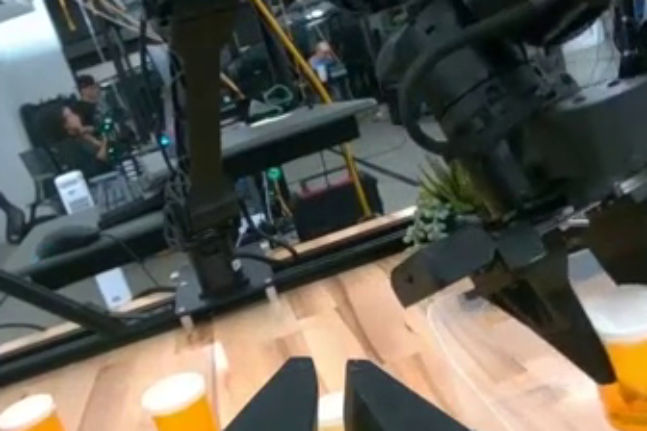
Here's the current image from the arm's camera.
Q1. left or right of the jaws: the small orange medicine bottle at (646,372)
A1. Right.

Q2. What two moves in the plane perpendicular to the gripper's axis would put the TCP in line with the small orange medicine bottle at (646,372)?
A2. 17 cm right, 10 cm down.

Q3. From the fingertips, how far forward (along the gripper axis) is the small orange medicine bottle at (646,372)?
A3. Approx. 17 cm.

